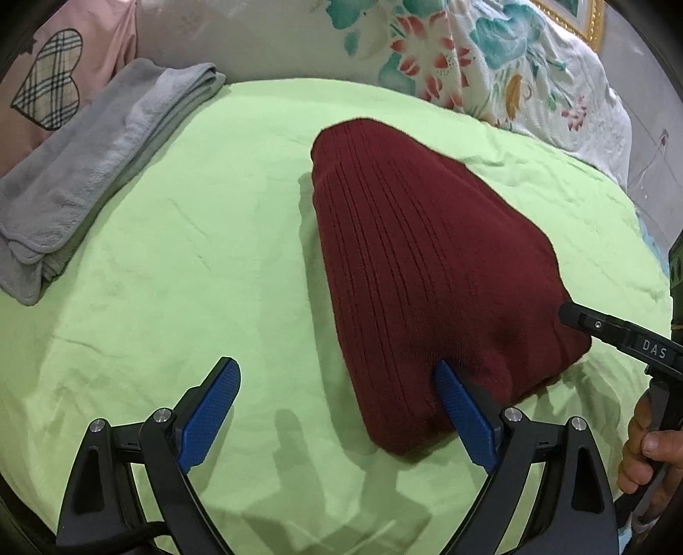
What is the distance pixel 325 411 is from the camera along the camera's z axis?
14.3cm

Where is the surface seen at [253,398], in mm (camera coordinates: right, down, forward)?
(-48, 66, 142)

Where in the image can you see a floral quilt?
(469, 55)

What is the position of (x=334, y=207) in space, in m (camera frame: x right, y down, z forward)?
(0.000, -0.053, 0.169)

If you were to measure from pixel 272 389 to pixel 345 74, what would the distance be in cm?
52.7

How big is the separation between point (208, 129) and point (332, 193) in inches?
10.65

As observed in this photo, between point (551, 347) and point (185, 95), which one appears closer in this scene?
point (551, 347)

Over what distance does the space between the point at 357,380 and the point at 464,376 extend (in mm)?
51

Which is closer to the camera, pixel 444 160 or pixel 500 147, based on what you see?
pixel 444 160

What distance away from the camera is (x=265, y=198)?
0.237 metres

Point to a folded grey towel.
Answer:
(86, 188)

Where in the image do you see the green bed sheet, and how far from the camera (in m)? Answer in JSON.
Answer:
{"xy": [170, 255], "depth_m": 0.192}

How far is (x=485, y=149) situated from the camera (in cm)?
35.4

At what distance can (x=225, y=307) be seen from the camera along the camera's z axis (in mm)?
173

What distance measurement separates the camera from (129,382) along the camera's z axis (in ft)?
0.425

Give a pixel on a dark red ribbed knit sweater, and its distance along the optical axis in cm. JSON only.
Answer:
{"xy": [427, 264], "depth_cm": 12.3}

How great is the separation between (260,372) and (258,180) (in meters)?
0.194

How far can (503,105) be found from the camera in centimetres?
38.8

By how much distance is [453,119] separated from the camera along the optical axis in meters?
0.390

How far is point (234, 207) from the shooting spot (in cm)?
22.8

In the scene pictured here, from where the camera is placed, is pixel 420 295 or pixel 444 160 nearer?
pixel 420 295
